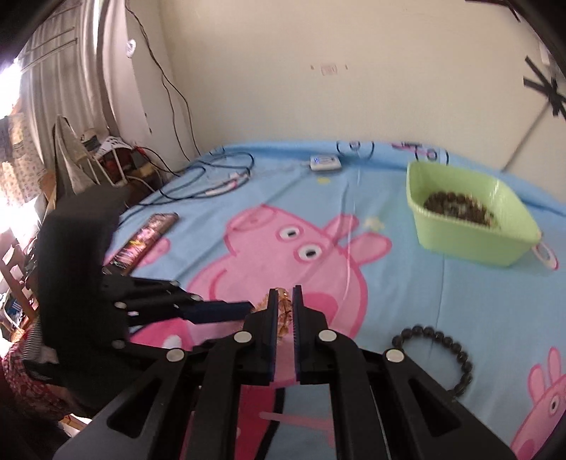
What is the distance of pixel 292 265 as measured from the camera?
22.3 centimetres

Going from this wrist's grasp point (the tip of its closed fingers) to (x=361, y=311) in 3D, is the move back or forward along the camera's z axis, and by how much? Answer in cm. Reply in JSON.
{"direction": "forward", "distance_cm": 3.6}

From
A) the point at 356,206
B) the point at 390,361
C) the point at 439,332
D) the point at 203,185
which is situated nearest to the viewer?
the point at 390,361

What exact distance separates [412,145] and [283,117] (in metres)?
0.309

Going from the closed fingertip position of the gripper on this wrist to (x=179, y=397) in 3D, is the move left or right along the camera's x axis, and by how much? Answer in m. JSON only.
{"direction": "left", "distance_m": 0.035}

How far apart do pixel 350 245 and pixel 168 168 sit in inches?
28.15

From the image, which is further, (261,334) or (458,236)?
(458,236)

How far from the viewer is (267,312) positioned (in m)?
0.098

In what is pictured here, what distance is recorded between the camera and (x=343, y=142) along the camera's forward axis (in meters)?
0.412

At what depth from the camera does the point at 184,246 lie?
28.6 centimetres

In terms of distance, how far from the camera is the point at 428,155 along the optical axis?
319mm

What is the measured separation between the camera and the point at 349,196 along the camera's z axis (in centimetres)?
31.2

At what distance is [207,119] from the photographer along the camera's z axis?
1.982ft

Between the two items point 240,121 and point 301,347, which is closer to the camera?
point 301,347

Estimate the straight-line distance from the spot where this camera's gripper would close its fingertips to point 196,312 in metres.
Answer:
0.072

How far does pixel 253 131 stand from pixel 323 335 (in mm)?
593

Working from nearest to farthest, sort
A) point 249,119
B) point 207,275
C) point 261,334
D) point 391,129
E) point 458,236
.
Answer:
point 261,334 < point 458,236 < point 207,275 < point 391,129 < point 249,119

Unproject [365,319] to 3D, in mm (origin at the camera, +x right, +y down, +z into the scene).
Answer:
(65, 63, 159)

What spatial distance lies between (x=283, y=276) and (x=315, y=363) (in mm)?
146

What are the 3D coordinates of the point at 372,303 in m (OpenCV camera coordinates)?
(0.075, 0.052, 0.169)

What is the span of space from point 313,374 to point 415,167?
310 mm

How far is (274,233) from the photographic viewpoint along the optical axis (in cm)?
27.3

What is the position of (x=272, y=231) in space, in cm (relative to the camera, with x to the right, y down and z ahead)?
(-1.5, -1.2, 27.7)

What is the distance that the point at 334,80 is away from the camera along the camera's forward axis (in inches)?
13.90

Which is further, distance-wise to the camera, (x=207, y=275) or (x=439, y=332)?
(x=207, y=275)

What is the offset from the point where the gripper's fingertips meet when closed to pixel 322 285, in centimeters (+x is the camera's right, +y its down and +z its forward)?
(3.4, 0.4, 6.7)

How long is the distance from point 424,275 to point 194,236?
0.985 feet
